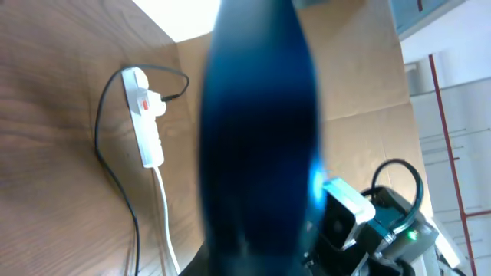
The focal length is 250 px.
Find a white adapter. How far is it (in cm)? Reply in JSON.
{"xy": [146, 103], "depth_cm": 48.2}
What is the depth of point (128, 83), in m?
0.496
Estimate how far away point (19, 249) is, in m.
0.241
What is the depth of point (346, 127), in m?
0.879
